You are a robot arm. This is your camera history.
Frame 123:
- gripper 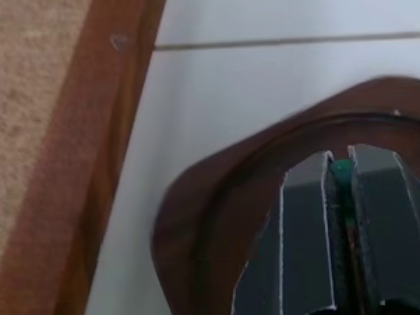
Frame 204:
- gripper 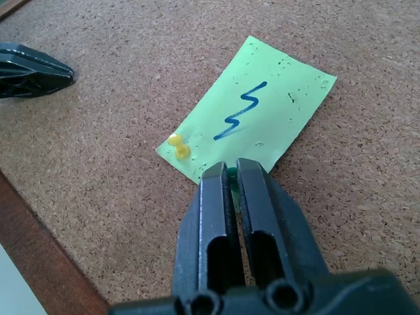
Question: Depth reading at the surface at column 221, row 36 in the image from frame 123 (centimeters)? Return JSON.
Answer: {"value_cm": 17.9}

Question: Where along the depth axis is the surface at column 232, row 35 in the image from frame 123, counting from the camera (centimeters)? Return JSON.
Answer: {"value_cm": 17.9}

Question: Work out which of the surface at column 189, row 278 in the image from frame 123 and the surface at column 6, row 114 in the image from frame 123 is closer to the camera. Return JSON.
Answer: {"value": "surface at column 189, row 278 in the image from frame 123"}

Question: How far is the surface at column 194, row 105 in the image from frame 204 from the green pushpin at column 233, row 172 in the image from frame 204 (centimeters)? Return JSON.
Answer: {"value_cm": 5.8}

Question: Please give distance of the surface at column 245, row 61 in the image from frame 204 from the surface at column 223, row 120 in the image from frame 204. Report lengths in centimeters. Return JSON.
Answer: {"value_cm": 4.4}

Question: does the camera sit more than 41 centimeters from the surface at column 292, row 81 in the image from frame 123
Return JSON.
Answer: {"value": false}

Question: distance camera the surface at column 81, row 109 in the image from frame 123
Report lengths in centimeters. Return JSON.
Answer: {"value_cm": 15.8}

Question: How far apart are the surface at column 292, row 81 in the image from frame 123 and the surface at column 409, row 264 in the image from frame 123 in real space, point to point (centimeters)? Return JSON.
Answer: {"value_cm": 11.2}

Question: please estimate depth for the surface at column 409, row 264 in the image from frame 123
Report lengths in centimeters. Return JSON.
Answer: {"value_cm": 6.3}

